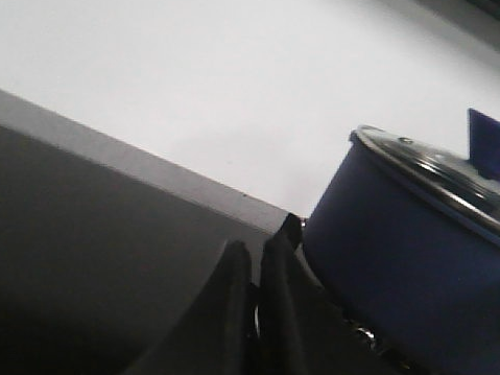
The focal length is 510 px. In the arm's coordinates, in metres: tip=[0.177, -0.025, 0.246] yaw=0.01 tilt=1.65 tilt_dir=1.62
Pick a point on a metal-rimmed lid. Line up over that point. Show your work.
Metal-rimmed lid: pixel (493, 204)
Spot straight below the gripper: below the picture
Offset right in the picture ≈ 0.137 m
Offset up in the picture ≈ 0.151 m
Picture right, in the arm's axes = (cos(yaw), sin(yaw)) = (cos(0.01), sin(0.01)) = (1.000, 0.010)
Picture up, in the arm's axes = (-sin(yaw), cos(yaw)) = (-0.010, 1.000)
Move = offset right × picture right + offset up × picture up = 0.137 × (1.000, 0.010) + 0.151 × (-0.010, 1.000) = (0.135, 0.152) m
Target = tip + move = (0.177, -0.025) + (0.135, 0.152) = (0.312, 0.127) m
Distance to move = √(0.135² + 0.152²) = 0.203 m
Already lined up (within 0.02 m)? 0.203 ≥ 0.02, so no
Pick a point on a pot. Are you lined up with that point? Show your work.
Pot: pixel (435, 255)
Spot straight below the gripper: below the picture
Offset right in the picture ≈ 0.116 m
Offset up in the picture ≈ 0.135 m
Picture right, in the arm's axes = (cos(yaw), sin(yaw)) = (cos(0.01), sin(0.01)) = (1.000, 0.010)
Picture up, in the arm's axes = (-sin(yaw), cos(yaw)) = (-0.010, 1.000)
Move = offset right × picture right + offset up × picture up = 0.116 × (1.000, 0.010) + 0.135 × (-0.010, 1.000) = (0.115, 0.136) m
Target = tip + move = (0.177, -0.025) + (0.115, 0.136) = (0.292, 0.111) m
Distance to move = √(0.115² + 0.136²) = 0.178 m
Lined up (within 0.02 m)? 0.178 ≥ 0.02, so no
